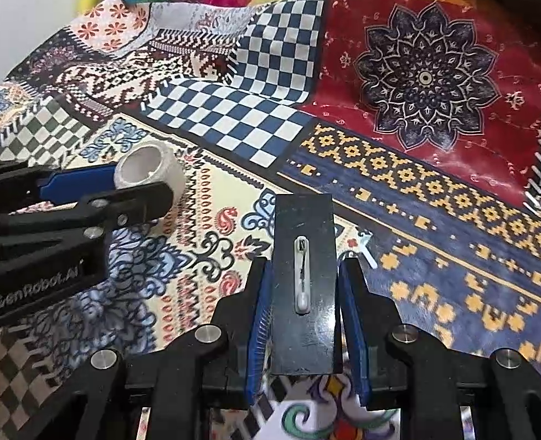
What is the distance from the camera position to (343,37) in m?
0.260

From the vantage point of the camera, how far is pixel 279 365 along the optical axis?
11.1cm

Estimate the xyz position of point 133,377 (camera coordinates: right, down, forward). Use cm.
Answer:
(-3.2, 3.7, 6.9)

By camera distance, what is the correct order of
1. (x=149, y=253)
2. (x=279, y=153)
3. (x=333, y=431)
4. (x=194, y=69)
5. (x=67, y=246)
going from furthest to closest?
(x=194, y=69), (x=279, y=153), (x=149, y=253), (x=333, y=431), (x=67, y=246)

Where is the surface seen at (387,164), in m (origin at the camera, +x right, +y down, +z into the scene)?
(0.068, -0.031, 0.189)

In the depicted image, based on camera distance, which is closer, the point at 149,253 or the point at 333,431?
the point at 333,431

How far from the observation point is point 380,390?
64 millimetres

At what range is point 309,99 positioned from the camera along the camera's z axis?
0.984 feet

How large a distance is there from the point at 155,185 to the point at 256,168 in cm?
6.8

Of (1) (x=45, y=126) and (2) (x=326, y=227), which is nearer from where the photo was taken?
(2) (x=326, y=227)

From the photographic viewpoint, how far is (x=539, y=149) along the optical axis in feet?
0.607

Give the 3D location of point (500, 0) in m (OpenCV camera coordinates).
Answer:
(0.171, -0.161, 0.173)

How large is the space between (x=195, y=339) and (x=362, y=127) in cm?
23.8

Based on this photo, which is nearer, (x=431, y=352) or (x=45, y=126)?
(x=431, y=352)

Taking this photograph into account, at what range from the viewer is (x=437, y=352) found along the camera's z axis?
6.7cm

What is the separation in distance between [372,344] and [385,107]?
0.231 meters

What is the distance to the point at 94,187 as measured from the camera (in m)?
0.169

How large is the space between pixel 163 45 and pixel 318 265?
45.0 centimetres

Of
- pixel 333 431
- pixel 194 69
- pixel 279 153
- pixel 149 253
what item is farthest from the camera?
pixel 194 69

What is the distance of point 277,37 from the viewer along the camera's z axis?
11.81 inches

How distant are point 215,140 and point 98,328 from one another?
0.462ft

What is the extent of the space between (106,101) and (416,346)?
332mm

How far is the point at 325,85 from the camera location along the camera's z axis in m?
0.291
